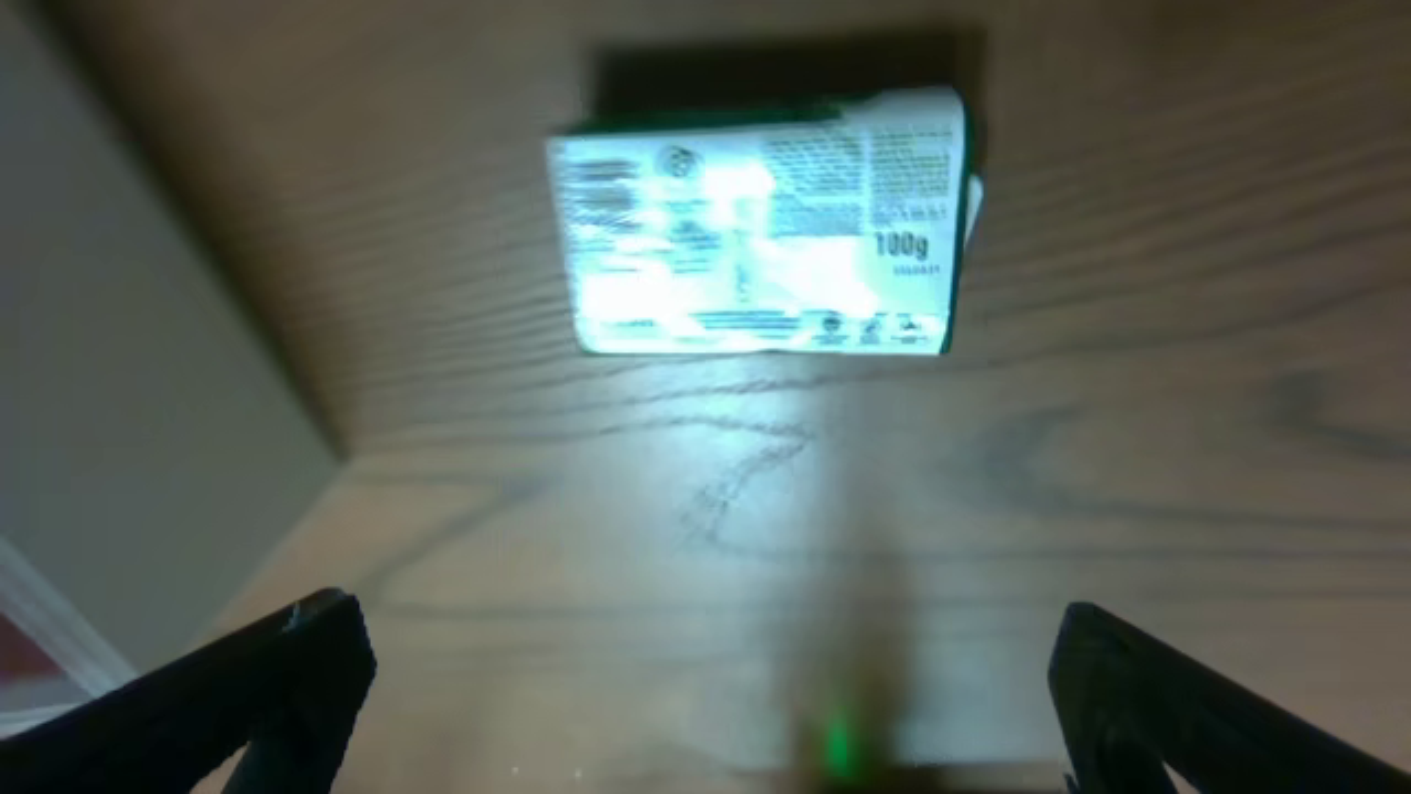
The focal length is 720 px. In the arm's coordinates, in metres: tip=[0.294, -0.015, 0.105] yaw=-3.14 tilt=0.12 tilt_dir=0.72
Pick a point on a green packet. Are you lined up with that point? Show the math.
Green packet: at (766, 230)
Where the gripper would land: (734, 360)
Error right in the image ~ 0.006 m
Error up in the image ~ 0.032 m
Image right, in the arm's axes = (cos(yaw), sin(yaw)) = (cos(-3.14), sin(-3.14)) = (-1.000, -0.002)
Image up, in the arm's axes = (-sin(yaw), cos(yaw)) = (0.002, -1.000)
Move = error right * image right + error up * image up = 0.006 * (-1.000, -0.002) + 0.032 * (0.002, -1.000) = (-0.006, -0.032) m
Goal = tip + move = (0.294, -0.015) + (-0.006, -0.032) = (0.288, -0.047) m
Length of the move = sqrt((-0.006)**2 + (-0.032)**2) = 0.033 m
Lined up (within 0.02 m)? 0.033 >= 0.02, so no
